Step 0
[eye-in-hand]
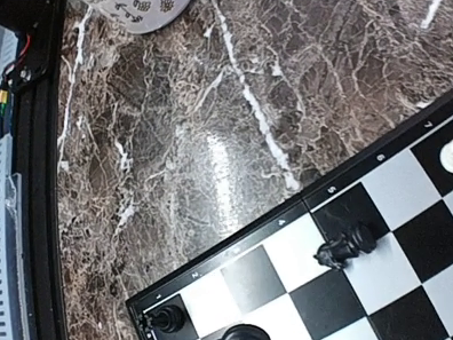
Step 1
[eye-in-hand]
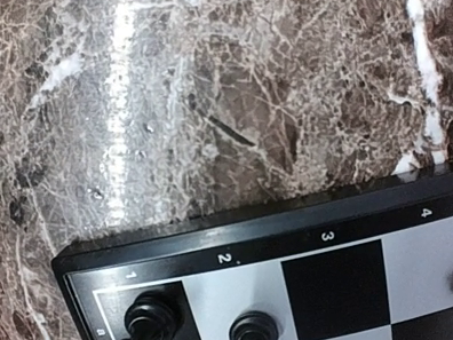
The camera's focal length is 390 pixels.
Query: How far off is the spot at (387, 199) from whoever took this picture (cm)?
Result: 11.0 cm.
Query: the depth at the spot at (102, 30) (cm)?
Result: 12.5 cm.
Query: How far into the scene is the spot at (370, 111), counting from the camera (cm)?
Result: 12.0 cm.
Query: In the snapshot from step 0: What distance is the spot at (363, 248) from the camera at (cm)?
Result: 17.9 cm.
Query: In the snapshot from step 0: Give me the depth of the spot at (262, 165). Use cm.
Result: 24.7 cm.
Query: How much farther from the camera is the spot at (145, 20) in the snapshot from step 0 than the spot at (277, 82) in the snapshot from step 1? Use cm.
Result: 17.5 cm.
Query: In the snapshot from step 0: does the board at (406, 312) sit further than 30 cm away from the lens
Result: No.
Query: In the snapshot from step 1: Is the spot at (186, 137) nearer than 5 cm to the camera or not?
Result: No.
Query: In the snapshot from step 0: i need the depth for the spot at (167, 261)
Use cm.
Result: 26.4 cm.
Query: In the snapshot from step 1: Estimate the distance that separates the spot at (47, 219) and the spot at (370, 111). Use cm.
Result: 12.3 cm.
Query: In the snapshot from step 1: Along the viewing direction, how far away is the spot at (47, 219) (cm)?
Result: 14.0 cm.
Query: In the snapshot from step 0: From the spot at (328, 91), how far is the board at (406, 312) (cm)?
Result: 13.9 cm.
